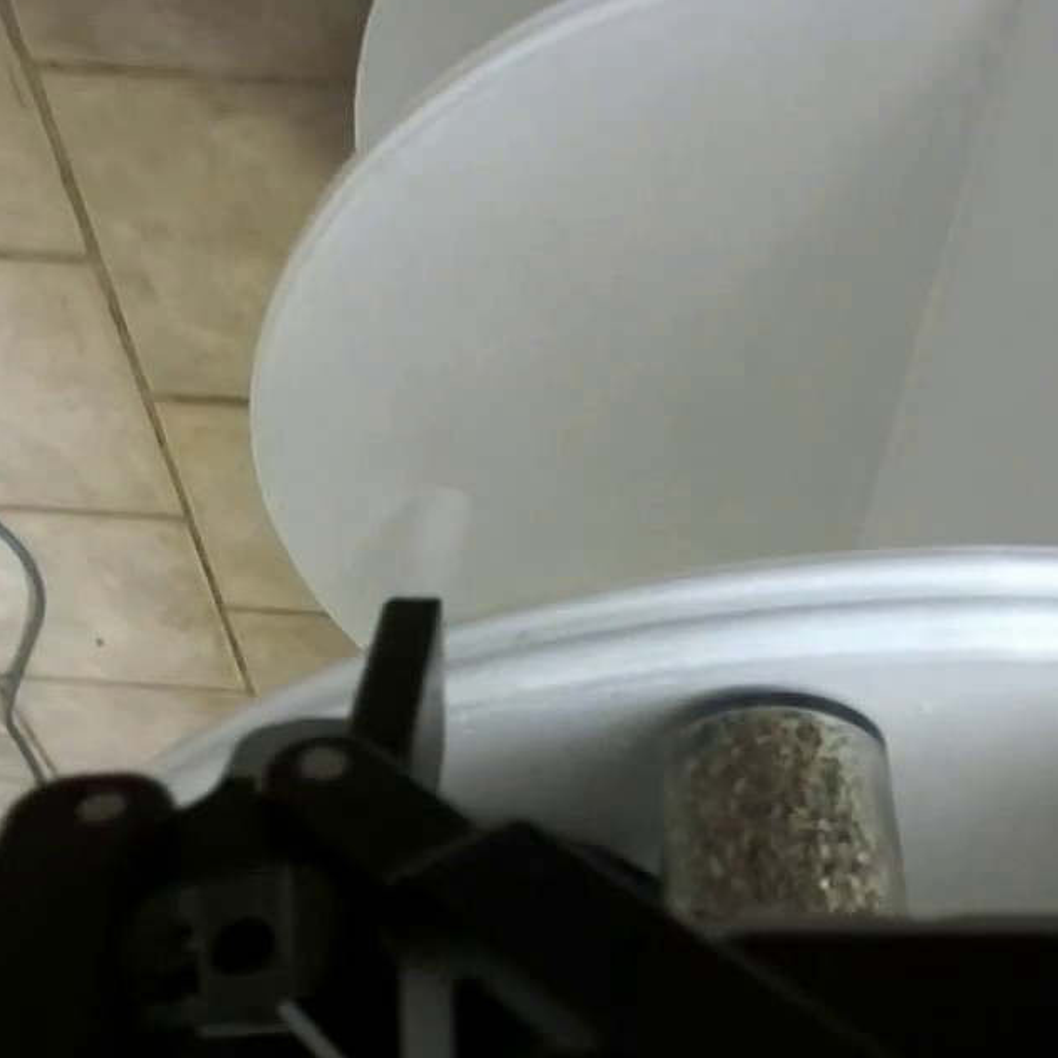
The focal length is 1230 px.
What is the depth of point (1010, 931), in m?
0.10
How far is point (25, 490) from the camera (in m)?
1.22
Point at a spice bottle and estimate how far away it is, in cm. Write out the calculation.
Position in the image: (792, 822)
Edge pixels: (663, 822), (891, 803)
Size in the image = √((891 − 663)² + (822 − 803)²) = 229 px
Real size ≈ 4.3 cm
Distance from the camera = focal length × real size ÷ size in the image = 1230 × 4.3 ÷ 229 = 23.1 cm
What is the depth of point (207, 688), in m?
1.47
